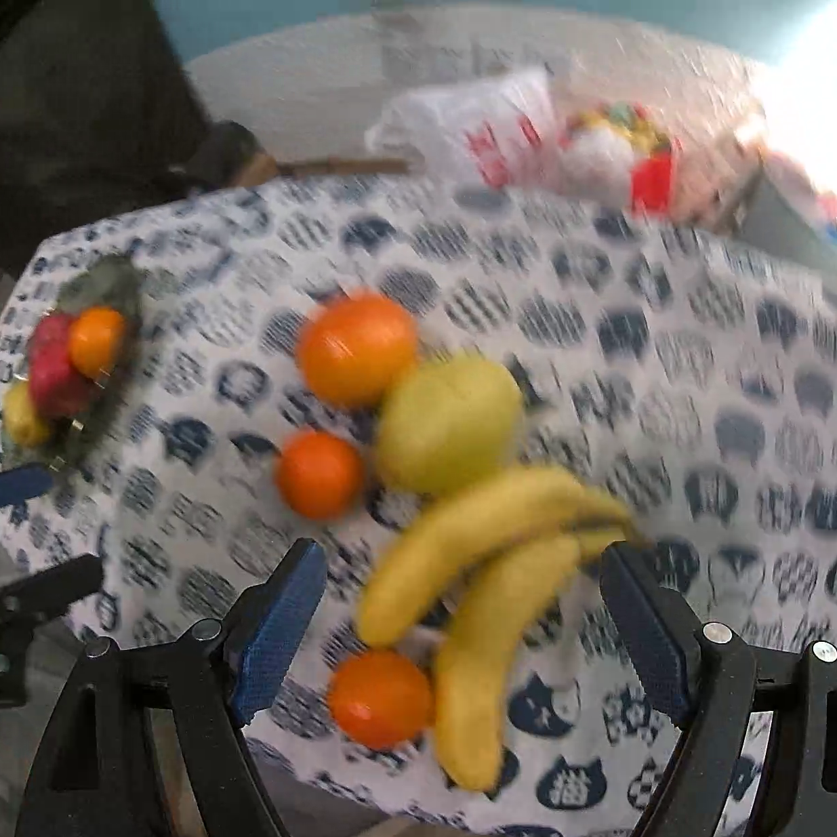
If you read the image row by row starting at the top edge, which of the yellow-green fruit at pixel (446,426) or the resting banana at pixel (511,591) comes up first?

the yellow-green fruit

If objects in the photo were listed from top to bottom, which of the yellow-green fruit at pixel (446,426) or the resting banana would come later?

the resting banana

